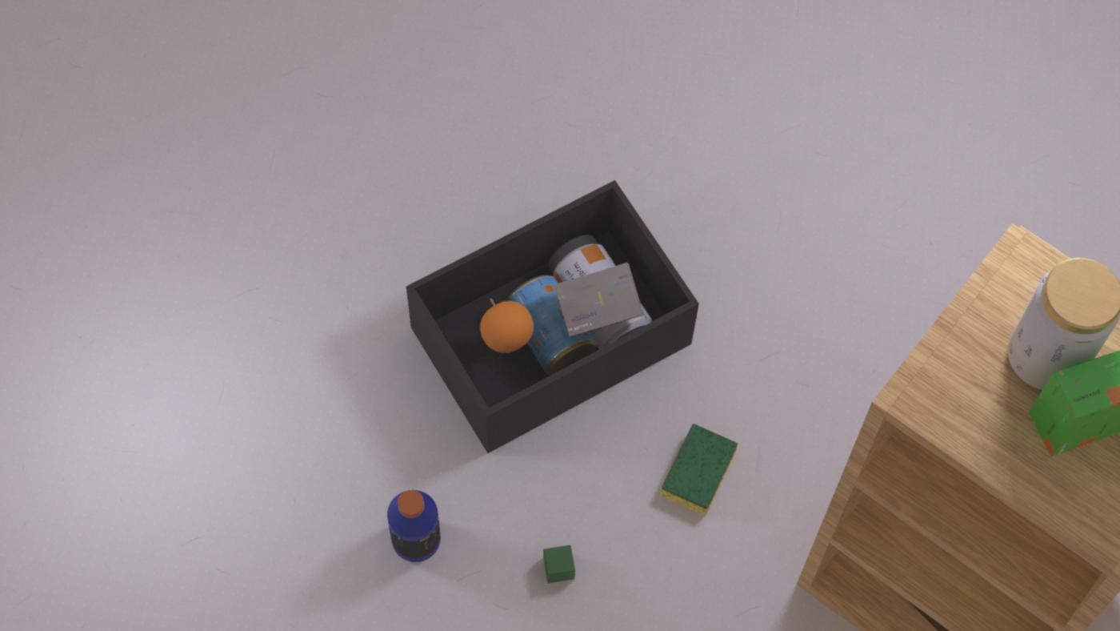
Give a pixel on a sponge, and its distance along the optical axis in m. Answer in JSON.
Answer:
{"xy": [698, 469], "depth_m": 2.417}

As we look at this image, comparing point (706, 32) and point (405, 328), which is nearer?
point (405, 328)

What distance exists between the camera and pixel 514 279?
2554 millimetres

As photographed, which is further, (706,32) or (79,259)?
(706,32)

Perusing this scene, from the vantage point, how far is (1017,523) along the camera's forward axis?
6.626 feet

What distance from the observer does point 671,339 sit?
246.6 cm

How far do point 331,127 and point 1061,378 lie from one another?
119.4 cm

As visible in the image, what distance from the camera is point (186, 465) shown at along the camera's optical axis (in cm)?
243.9

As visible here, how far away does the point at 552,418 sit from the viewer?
2.473 metres

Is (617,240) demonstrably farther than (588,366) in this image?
Yes

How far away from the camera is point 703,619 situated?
2.367m

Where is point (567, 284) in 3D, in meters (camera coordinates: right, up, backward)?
(0.009, 0.038, -2.411)

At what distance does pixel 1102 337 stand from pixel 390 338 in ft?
3.359

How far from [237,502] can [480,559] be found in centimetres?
30.8

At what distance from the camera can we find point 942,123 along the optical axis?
267.0 centimetres

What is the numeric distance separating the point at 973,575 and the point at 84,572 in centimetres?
105.1

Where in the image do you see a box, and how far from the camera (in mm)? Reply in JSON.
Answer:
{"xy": [598, 299], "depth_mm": 2406}

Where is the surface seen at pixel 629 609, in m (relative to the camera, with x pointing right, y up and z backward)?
(0.083, -0.354, -2.370)

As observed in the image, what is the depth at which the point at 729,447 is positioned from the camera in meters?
2.431
